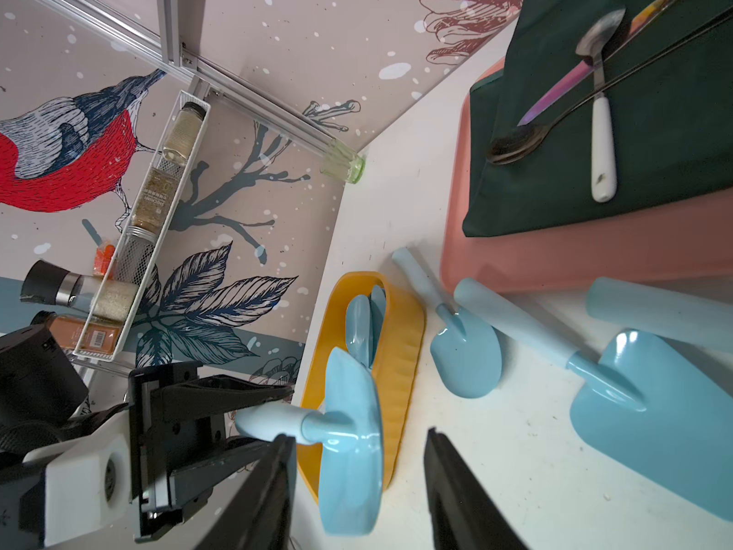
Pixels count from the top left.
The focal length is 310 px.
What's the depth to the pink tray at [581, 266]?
roughly 23.7cm
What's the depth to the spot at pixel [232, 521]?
roughly 6.2cm
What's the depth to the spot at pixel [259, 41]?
roughly 57.9cm
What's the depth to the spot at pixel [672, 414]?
roughly 17.1cm
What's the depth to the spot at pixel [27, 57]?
roughly 51.9cm
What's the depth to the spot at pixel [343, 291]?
roughly 45.4cm
